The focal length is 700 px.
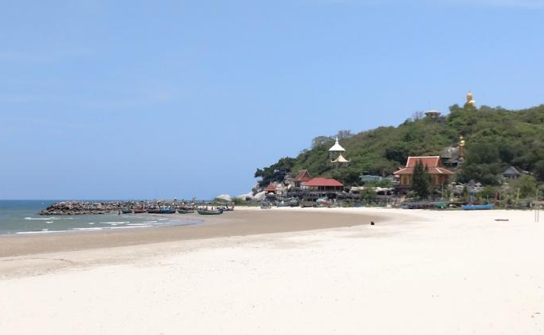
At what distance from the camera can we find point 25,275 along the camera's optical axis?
52.3ft

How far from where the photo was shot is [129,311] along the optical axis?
34.0 ft

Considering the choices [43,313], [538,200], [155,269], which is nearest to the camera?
[43,313]

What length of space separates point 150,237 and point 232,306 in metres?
23.4

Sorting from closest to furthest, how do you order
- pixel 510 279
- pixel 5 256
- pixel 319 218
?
pixel 510 279
pixel 5 256
pixel 319 218

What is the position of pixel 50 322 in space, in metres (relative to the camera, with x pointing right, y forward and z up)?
(-3.13, 9.66, -2.18)

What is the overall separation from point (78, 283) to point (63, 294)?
4.78 ft

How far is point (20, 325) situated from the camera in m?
9.54

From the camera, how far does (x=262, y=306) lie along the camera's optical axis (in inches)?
414

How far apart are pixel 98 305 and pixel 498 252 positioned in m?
11.8

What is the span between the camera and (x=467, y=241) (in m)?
24.3

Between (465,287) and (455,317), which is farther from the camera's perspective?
(465,287)

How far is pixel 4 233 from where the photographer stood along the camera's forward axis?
39402 millimetres

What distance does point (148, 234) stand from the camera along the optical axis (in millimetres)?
37571

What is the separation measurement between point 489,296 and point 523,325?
2.19 metres

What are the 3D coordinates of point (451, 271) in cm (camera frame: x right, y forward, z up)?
(367, 1426, -212)

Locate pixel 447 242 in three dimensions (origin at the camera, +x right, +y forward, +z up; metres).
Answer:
(5.92, 23.57, -2.54)

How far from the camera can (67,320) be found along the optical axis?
32.2 feet

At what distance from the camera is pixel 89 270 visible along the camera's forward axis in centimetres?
1661

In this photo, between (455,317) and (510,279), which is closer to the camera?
(455,317)

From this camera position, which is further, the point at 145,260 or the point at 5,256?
the point at 5,256

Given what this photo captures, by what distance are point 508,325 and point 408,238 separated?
1808 cm

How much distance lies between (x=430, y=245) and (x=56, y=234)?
23.1 m
